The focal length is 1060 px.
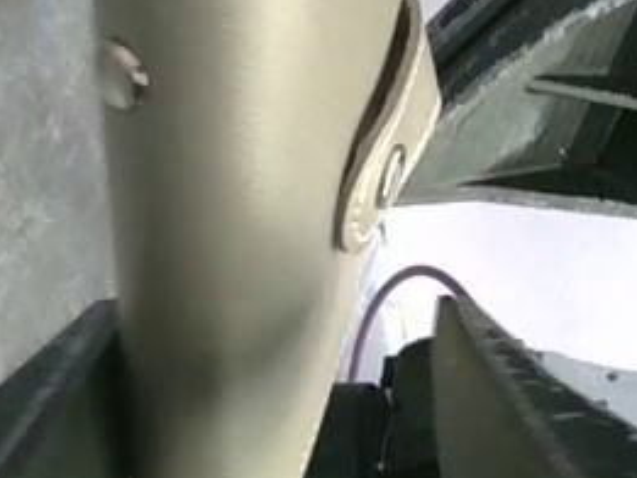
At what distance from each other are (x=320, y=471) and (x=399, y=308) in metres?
0.34

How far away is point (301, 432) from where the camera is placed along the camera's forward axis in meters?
0.14

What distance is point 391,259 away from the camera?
2.859 feet

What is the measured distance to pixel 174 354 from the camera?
0.12 m

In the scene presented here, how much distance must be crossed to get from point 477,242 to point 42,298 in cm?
49.6

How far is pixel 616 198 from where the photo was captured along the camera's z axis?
219 millimetres

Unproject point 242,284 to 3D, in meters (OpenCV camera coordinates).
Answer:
(-0.008, 0.005, 0.116)

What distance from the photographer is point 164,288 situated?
0.380 ft

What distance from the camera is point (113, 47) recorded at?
10.0 centimetres

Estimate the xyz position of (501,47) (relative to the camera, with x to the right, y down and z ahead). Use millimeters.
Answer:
(32, -33, 183)

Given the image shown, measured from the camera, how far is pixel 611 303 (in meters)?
0.84

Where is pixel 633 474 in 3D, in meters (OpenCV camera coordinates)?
(0.026, 0.019, 0.087)

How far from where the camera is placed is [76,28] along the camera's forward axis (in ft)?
1.44

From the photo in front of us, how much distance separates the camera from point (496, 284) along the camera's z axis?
857 millimetres
